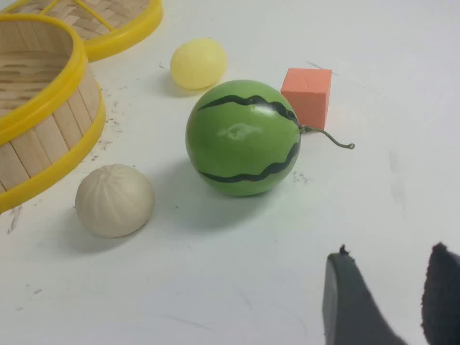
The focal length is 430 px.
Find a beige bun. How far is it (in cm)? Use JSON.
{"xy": [114, 200], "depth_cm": 27.1}
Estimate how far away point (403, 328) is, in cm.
22.5
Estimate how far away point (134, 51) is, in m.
0.478
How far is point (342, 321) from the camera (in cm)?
8.5
